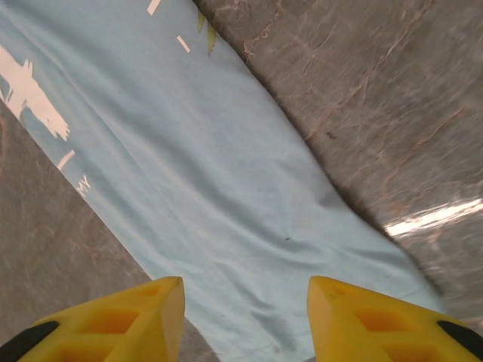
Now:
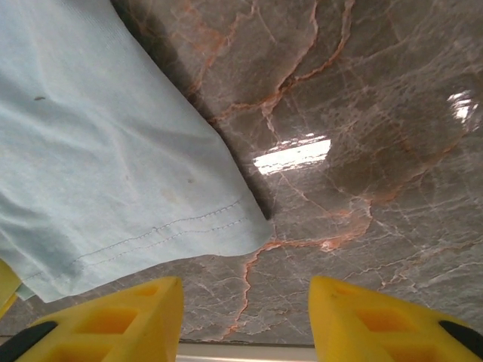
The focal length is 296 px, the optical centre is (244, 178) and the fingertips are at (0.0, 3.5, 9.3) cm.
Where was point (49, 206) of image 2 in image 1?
[281, 300]
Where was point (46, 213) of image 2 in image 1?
[277, 305]
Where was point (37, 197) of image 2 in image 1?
[275, 295]
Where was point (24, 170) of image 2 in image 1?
[273, 280]
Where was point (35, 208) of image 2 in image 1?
[272, 302]
